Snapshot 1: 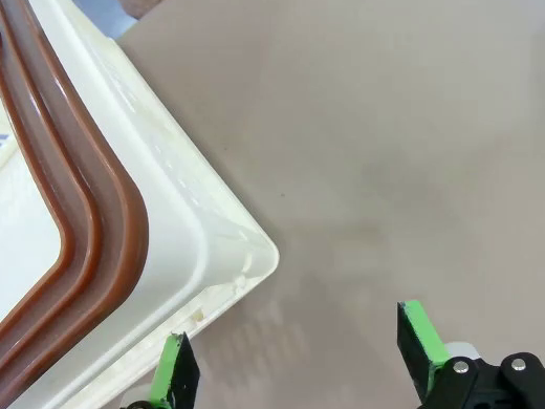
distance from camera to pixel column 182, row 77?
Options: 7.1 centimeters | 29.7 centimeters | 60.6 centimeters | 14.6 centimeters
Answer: 29.7 centimeters
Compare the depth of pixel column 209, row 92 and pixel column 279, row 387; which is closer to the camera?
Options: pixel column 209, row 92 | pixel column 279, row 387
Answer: pixel column 279, row 387
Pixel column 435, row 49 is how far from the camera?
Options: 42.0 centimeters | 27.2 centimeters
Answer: 27.2 centimeters
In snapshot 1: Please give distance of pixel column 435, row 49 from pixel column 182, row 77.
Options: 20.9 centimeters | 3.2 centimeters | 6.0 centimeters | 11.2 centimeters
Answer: 20.9 centimeters
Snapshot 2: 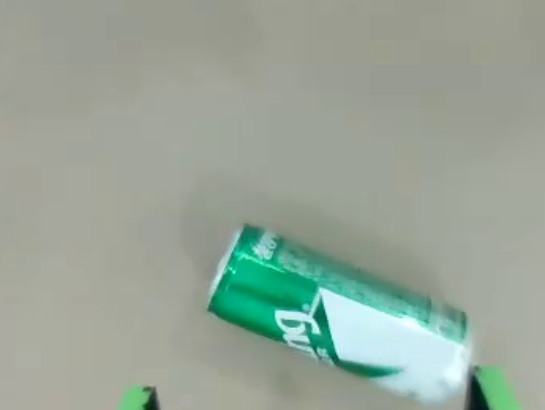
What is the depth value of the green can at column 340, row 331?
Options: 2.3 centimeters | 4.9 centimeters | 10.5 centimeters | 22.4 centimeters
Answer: 22.4 centimeters
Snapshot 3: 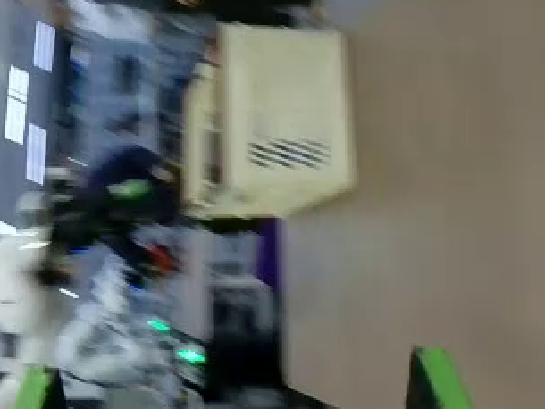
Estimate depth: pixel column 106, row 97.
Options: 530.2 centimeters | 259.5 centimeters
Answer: 530.2 centimeters
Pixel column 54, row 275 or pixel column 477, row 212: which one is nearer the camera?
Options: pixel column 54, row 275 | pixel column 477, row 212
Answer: pixel column 477, row 212
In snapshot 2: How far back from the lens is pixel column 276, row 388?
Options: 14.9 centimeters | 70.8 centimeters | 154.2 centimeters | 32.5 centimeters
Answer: 32.5 centimeters
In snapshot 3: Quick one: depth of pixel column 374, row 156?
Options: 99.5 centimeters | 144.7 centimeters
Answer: 99.5 centimeters
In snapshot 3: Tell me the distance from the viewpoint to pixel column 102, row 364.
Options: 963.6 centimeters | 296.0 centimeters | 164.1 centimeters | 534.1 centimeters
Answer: 296.0 centimeters
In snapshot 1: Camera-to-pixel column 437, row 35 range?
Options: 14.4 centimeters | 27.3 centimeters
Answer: 27.3 centimeters
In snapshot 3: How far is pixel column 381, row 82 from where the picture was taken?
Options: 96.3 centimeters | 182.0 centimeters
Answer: 96.3 centimeters
